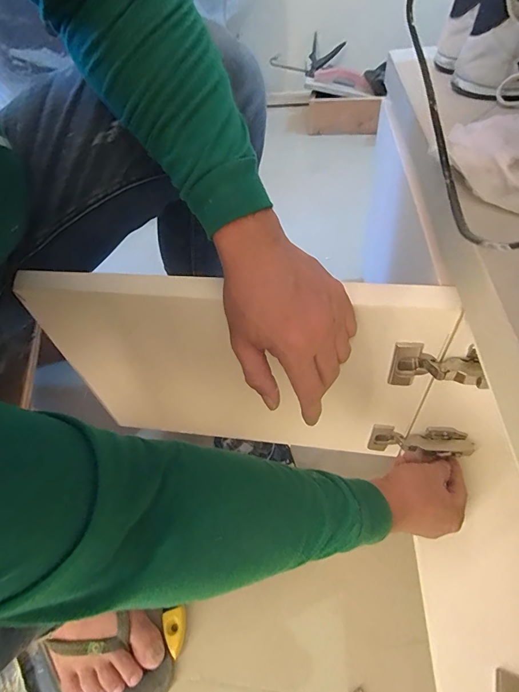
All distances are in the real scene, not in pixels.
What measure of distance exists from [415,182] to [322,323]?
22.3cm

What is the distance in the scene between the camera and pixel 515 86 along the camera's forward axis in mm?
372

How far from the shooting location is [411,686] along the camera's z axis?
411 millimetres

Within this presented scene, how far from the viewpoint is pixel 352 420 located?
0.46 metres

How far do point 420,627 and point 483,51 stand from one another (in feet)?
2.04

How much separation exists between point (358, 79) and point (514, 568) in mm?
1396

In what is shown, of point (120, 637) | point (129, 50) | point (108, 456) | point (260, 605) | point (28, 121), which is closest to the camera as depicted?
point (108, 456)

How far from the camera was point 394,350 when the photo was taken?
35.3 centimetres

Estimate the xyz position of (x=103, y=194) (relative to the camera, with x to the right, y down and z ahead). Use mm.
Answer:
(-157, -152, 380)

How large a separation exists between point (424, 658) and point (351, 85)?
147.0cm

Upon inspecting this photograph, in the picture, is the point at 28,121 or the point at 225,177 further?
the point at 28,121

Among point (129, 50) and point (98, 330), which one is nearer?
point (129, 50)

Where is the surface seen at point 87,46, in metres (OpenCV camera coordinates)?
(-0.127, -0.221, 0.279)

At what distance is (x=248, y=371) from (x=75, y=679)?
0.41 meters

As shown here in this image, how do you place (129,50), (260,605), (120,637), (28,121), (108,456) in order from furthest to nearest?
(260,605) > (120,637) > (28,121) > (129,50) > (108,456)

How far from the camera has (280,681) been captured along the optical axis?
0.43 meters

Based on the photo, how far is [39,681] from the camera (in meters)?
0.44

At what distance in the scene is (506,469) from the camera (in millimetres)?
459

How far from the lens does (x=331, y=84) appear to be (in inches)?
50.04

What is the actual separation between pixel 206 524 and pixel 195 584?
0.111 feet

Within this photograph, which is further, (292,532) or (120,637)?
(120,637)

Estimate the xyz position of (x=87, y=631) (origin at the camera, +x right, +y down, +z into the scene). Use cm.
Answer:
(-19.6, 32.4, 43.1)

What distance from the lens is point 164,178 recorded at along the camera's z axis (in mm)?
374
